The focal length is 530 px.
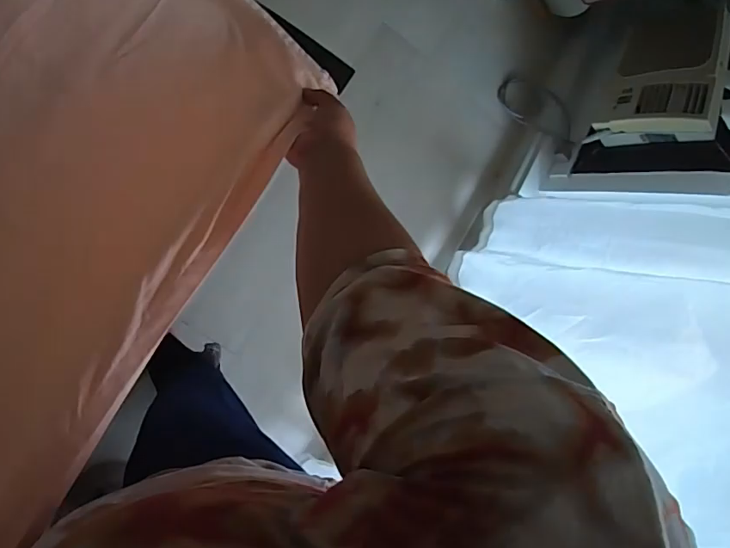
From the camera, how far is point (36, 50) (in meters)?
0.509

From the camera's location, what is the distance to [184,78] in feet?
1.852

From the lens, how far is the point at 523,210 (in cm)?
125.9

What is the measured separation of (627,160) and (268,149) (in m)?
1.004

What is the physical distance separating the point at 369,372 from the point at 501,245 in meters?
1.031

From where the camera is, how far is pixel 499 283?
3.709 feet

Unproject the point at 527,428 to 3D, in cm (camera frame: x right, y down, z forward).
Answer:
(6.0, 5.2, 17.8)

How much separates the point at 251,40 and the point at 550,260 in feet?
2.393

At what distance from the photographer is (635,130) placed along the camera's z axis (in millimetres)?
1110

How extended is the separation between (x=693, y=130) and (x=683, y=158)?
71 mm

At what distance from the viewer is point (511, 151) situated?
1.437 metres

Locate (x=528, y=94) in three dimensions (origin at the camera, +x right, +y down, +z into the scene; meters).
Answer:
(0.507, -0.521, 1.456)

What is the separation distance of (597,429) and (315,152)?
0.405m

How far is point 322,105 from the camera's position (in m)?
0.569

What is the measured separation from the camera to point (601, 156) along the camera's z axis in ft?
4.149

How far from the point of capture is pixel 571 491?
14.9 centimetres

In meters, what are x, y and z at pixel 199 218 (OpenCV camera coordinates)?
(-0.153, -0.054, 0.479)
